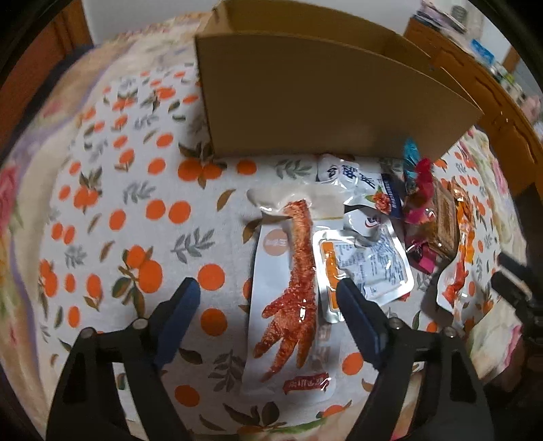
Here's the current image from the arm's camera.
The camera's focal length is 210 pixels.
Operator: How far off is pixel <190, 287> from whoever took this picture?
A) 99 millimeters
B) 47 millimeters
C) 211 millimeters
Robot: A
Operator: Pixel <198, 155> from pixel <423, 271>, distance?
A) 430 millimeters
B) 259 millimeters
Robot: B
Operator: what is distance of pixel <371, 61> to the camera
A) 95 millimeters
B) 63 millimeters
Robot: A
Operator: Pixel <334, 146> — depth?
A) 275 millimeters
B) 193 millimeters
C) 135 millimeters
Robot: B
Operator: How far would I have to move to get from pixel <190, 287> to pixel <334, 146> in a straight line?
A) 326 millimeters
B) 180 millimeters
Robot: B
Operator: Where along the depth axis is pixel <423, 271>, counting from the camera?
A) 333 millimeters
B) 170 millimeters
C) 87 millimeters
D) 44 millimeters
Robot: B
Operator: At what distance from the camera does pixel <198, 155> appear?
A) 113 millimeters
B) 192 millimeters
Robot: B
